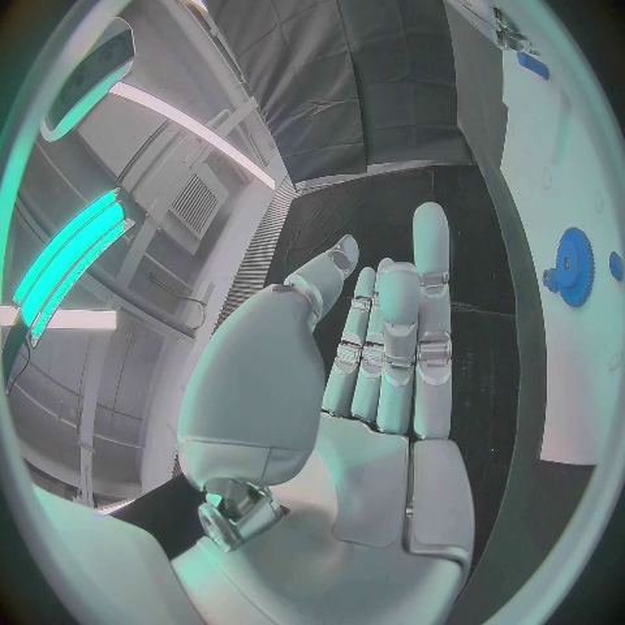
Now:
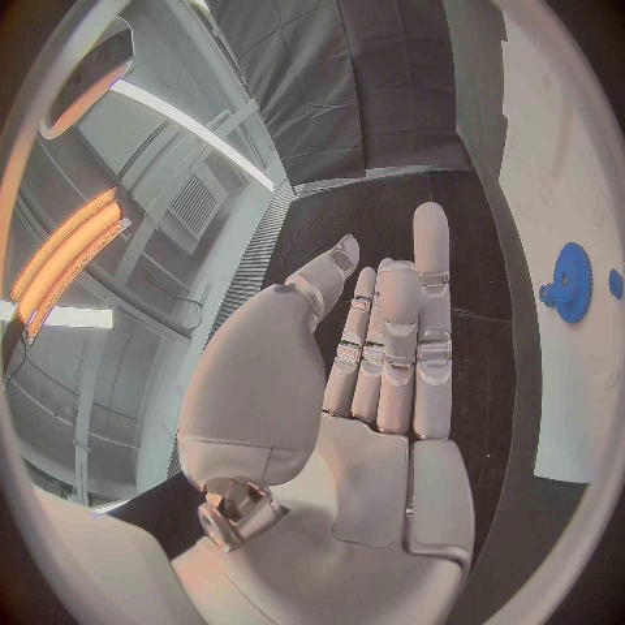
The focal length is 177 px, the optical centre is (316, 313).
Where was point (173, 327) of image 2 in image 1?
[177, 327]
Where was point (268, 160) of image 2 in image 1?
[269, 158]
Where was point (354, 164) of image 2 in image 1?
[355, 160]
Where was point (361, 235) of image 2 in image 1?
[362, 231]
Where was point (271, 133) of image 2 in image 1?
[271, 131]
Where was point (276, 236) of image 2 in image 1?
[278, 233]
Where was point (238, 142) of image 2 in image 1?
[239, 141]
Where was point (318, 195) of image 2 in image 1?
[319, 192]
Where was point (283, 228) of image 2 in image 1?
[285, 225]
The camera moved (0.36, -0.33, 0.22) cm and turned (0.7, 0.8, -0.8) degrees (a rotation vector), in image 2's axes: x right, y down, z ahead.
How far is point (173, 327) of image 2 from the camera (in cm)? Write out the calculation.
In image 1: (177, 327)
Lens distortion: too large to triangulate
Estimated depth ≈ 137.1 cm
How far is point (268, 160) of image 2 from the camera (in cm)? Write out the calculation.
In image 1: (269, 158)
Lens distortion: too large to triangulate
Estimated depth ≈ 218.6 cm
